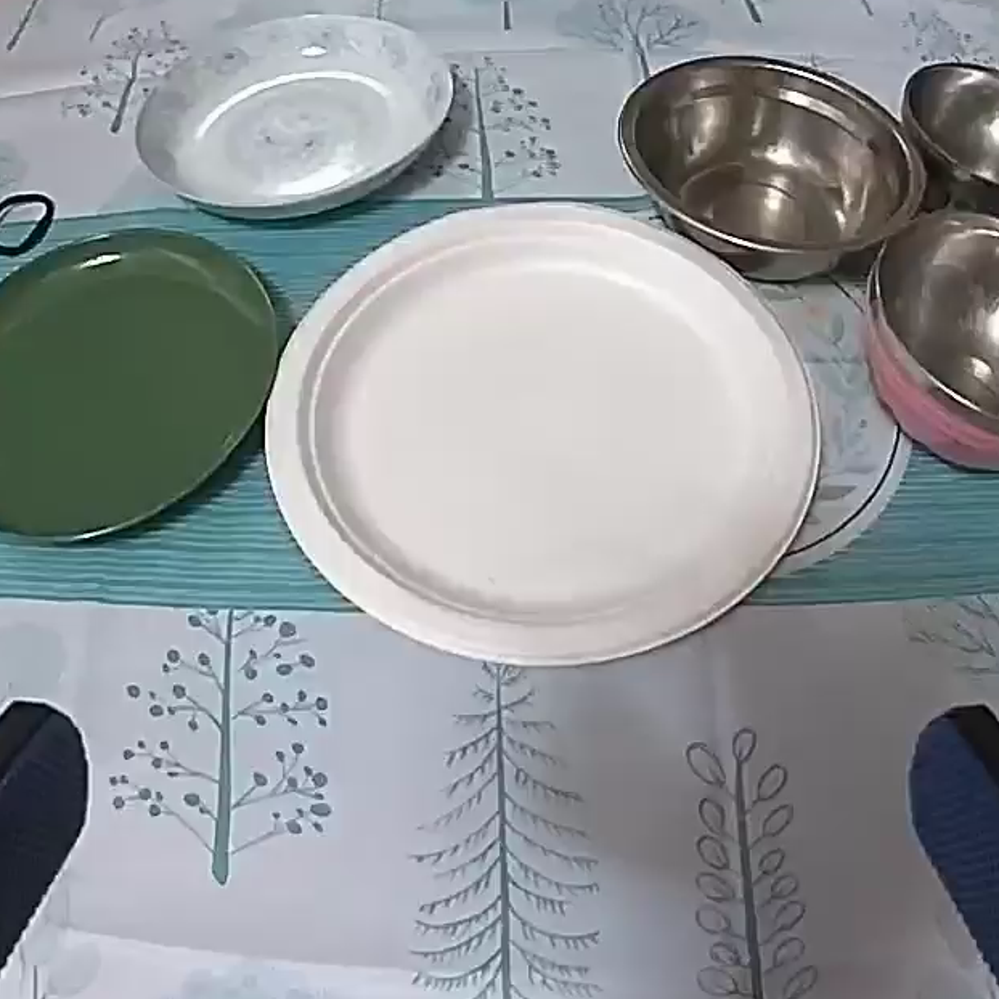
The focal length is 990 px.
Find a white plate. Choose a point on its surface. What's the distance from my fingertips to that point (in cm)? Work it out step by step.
Where the fingertips would meet: at (486, 692), depth ≈ 13.1 cm
White plate: at (545, 432), depth ≈ 41.2 cm
Ahead = object depth − fingertip depth = 41.2 − 13.1 = 28.1 cm
Right of the fingertips ≈ 2.4 cm
Down from the fingertips ≈ -3.6 cm
Total distance = √(ahead² + right² + down²) = √(28.1² + 2.4² + (-3.6)²) = 28.4 cm
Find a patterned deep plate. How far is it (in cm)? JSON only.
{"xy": [296, 114], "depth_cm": 54.0}
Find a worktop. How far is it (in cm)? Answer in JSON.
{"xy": [336, 954], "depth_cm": 29.5}
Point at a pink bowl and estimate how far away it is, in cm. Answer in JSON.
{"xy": [962, 444], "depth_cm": 35.4}
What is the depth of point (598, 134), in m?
0.525
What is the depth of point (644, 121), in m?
0.462
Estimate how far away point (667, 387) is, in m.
0.422
